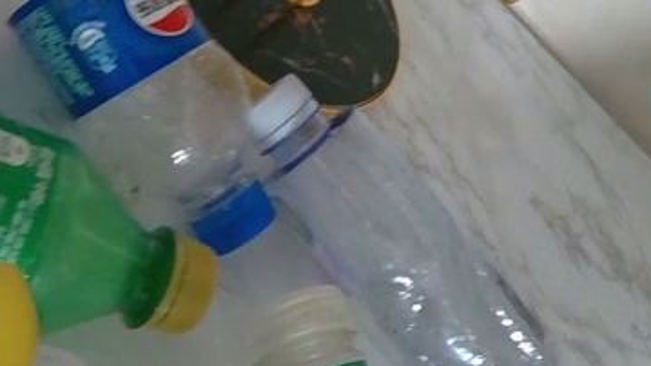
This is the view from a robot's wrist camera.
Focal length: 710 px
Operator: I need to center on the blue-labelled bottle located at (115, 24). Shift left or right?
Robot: left
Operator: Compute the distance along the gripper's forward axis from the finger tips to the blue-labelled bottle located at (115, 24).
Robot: 143 millimeters
